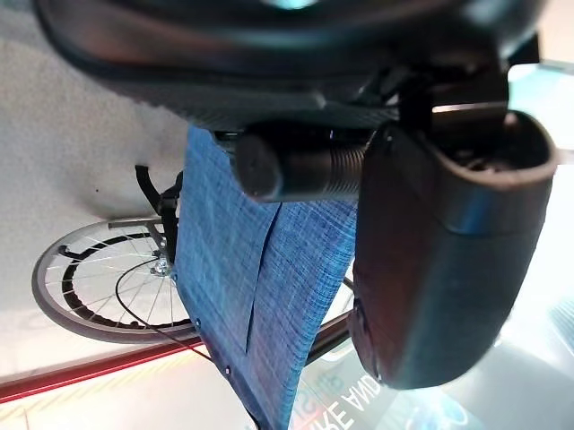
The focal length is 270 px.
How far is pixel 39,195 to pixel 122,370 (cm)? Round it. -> approx 75 centimeters
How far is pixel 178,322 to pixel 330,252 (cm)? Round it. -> approx 45 centimeters
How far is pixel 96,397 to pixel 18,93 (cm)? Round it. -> approx 97 centimeters
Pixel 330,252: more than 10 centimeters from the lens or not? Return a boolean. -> True
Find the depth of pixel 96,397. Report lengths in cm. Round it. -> The depth is 93 centimeters.
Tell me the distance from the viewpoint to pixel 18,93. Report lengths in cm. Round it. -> Its depth is about 54 centimeters.
